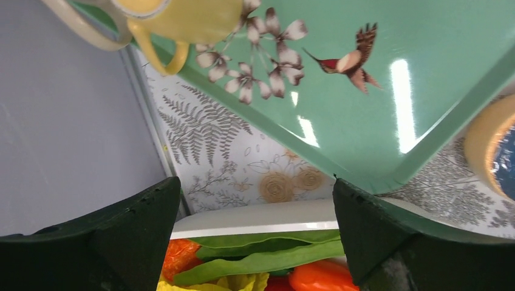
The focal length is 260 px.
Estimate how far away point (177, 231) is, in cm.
26.3
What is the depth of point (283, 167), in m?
0.303
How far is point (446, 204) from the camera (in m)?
0.274
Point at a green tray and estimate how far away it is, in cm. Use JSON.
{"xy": [367, 130], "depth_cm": 26.4}
